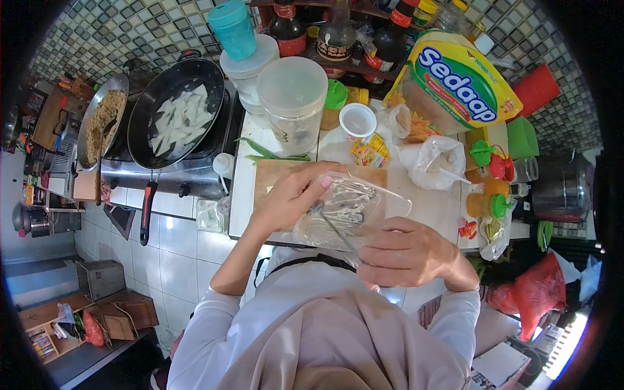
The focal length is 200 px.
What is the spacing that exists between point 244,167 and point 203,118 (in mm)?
211

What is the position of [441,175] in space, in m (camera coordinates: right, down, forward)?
(0.278, -0.051, 0.332)

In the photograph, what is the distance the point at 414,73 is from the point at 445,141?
0.146 metres

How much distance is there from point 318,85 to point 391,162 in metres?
0.283

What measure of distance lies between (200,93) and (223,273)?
504mm

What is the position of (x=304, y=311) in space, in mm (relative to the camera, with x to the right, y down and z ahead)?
(0, 119, 192)

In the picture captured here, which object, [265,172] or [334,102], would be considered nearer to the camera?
[334,102]

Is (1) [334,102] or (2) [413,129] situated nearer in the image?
(1) [334,102]

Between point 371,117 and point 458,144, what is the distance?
0.631 ft

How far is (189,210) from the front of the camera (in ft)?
2.049

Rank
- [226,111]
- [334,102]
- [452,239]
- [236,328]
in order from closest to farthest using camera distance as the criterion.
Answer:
[236,328]
[334,102]
[452,239]
[226,111]

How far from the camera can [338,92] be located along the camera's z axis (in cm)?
31.1

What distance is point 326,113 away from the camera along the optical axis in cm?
37.6

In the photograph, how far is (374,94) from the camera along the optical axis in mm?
444

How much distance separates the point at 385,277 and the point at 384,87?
0.463 meters

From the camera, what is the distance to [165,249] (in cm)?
131.2

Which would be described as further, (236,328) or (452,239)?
(452,239)

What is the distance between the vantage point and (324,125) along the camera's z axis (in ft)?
1.315

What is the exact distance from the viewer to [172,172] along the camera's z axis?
1.661 feet

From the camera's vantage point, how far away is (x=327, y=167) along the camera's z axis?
255 millimetres

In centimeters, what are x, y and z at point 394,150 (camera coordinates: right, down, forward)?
(20.9, -11.8, 42.2)

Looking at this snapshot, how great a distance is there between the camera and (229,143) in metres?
0.552

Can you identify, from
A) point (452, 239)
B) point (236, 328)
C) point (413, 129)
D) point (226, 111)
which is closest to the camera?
point (236, 328)
